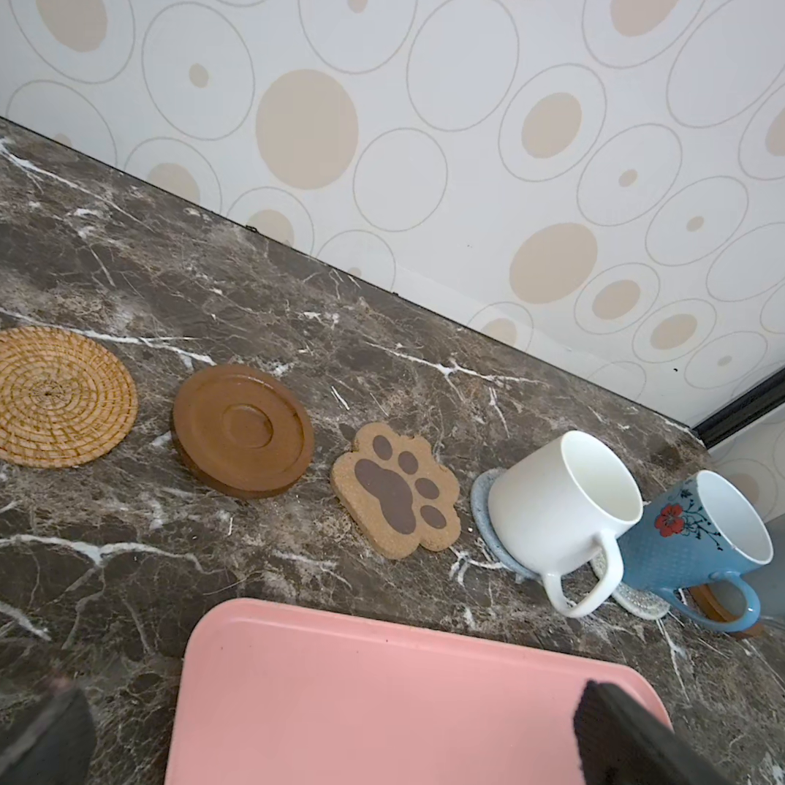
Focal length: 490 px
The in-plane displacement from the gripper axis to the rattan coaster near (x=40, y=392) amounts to 18.4 centimeters to the left and 3.0 centimeters down.
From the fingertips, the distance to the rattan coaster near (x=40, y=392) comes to 30.0 centimeters.
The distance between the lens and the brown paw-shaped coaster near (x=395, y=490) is 40.4 centimeters.
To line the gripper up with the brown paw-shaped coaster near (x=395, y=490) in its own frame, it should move 5.5 centimeters to the right and 12.9 centimeters down.
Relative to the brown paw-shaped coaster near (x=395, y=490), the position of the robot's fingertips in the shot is lower.
